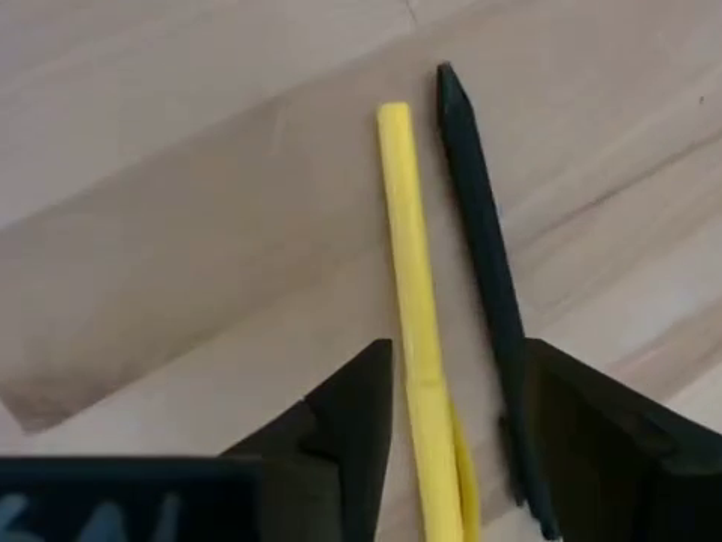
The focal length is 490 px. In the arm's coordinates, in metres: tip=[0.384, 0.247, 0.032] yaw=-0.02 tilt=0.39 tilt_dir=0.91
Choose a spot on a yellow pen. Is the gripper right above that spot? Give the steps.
Yellow pen: pixel (414, 301)
Spot straight below the gripper: (423, 335)
Gap right in the picture ~ -0.003 m
Gap up in the picture ~ 0.010 m
Picture right, in the arm's axes = (cos(yaw), sin(yaw)) = (cos(-0.02), sin(-0.02)) = (1.000, -0.020)
Picture up, in the arm's axes = (-sin(yaw), cos(yaw)) = (0.020, 1.000)
Move = gap right * picture right + gap up * picture up = -0.003 * (1.000, -0.020) + 0.010 * (0.020, 1.000) = (-0.003, 0.010) m
Target = tip + move = (0.384, 0.247) + (-0.003, 0.010) = (0.381, 0.257) m
Distance to move = sqrt((-0.003)**2 + 0.010**2) = 0.010 m
Lined up (within 0.02 m)? 0.010 < 0.02, so yes
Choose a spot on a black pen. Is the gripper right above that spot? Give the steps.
Black pen: pixel (485, 258)
Spot straight below the gripper: (423, 335)
Gap right in the picture ~ 0.019 m
Gap up in the picture ~ 0.021 m
Picture right, in the arm's axes = (cos(yaw), sin(yaw)) = (cos(-0.02), sin(-0.02)) = (1.000, -0.020)
Picture up, in the arm's axes = (-sin(yaw), cos(yaw)) = (0.020, 1.000)
Move = gap right * picture right + gap up * picture up = 0.019 * (1.000, -0.020) + 0.021 * (0.020, 1.000) = (0.019, 0.021) m
Target = tip + move = (0.384, 0.247) + (0.019, 0.021) = (0.403, 0.268) m
Distance to move = sqrt(0.019**2 + 0.021**2) = 0.028 m
Lined up (within 0.02 m)? 0.028 >= 0.02, so no
